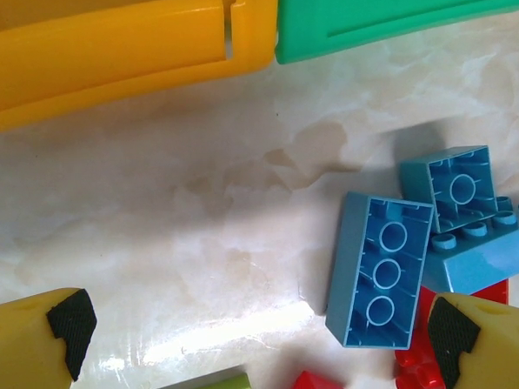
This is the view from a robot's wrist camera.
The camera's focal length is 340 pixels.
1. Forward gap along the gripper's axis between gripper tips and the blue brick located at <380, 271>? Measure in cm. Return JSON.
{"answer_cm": 4.7}
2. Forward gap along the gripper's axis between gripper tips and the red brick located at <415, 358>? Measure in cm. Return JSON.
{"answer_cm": 3.6}
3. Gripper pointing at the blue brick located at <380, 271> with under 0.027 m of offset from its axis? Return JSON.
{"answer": false}
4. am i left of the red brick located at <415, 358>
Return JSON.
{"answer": true}
